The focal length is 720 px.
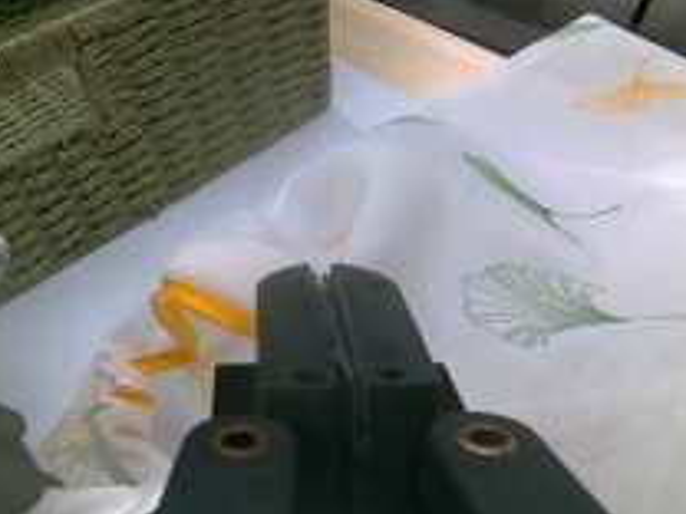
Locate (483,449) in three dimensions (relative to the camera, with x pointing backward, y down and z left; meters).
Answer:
(-0.072, 0.019, -0.014)

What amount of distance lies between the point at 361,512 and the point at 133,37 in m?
0.299

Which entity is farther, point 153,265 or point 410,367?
point 153,265

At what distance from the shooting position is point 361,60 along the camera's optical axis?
51.7cm

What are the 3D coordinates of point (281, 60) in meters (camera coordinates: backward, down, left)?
(-0.405, -0.110, 0.035)

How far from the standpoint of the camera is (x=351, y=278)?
0.107m

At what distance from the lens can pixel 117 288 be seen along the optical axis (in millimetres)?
354

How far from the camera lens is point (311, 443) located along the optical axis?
0.078 meters

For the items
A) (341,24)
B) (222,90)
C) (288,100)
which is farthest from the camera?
(341,24)

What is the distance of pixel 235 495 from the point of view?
2.38 inches

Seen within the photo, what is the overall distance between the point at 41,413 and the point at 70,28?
170 mm

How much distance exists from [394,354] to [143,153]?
0.309m

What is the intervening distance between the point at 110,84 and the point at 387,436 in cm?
29.7

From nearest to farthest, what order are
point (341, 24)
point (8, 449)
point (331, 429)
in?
1. point (331, 429)
2. point (8, 449)
3. point (341, 24)

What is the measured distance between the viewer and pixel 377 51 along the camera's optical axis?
0.527 meters

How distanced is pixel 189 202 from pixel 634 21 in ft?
5.318

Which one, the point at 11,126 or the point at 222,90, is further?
the point at 11,126

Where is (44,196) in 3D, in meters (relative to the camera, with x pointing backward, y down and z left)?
(-0.335, -0.030, 0.145)

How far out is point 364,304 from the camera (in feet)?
0.316

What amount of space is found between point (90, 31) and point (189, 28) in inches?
2.14

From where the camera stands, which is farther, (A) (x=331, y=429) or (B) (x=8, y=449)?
(B) (x=8, y=449)

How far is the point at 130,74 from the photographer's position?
1.106 ft

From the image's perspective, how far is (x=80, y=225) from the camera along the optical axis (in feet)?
1.175
